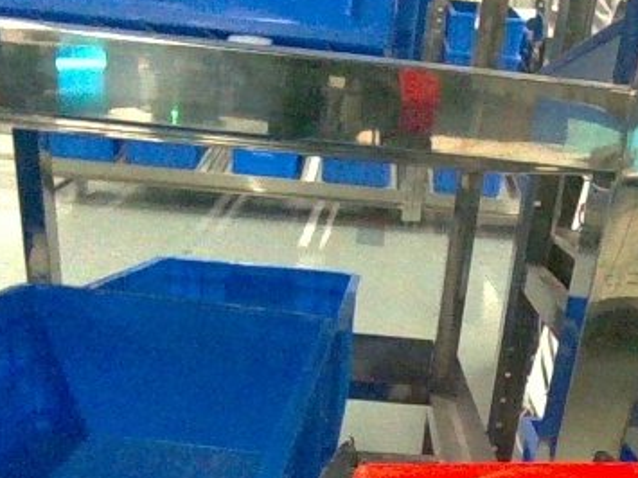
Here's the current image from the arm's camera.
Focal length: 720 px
Q1. Looking at this photo, is point (387, 473) farther from the camera than point (608, 180)?
[A] Yes [B] No
A1. B

Q2. I need to know which of point (108, 464) and point (410, 398) is farther from the camera.
[A] point (108, 464) [B] point (410, 398)
A2. B

Q3. Could you figure out which of point (410, 437) and point (620, 333) is farther away?
[A] point (620, 333) [B] point (410, 437)
A3. B

Q4. depth from camera for point (432, 349)
[A] 1.163m [B] 0.660m [C] 2.047m
A4. A

